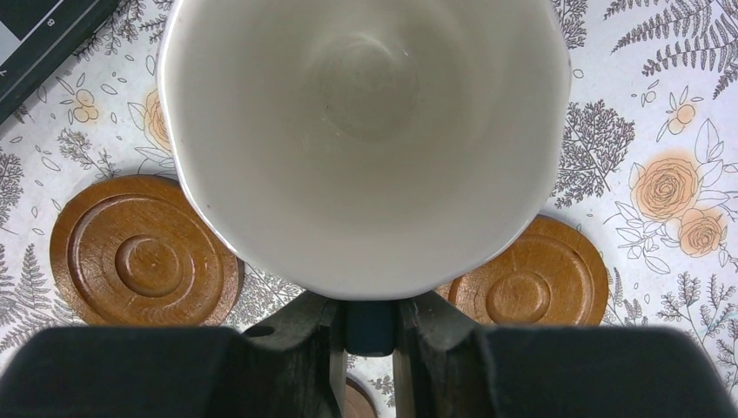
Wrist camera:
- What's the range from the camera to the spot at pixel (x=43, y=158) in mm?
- approx. 213 mm
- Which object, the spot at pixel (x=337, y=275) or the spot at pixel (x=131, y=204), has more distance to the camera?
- the spot at pixel (x=131, y=204)
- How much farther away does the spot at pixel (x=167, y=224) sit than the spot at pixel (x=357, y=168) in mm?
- approx. 111 mm
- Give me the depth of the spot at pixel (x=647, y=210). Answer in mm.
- approx. 229 mm
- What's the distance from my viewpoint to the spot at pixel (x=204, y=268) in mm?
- approx. 224 mm
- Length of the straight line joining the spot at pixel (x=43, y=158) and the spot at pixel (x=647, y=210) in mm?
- approx. 359 mm
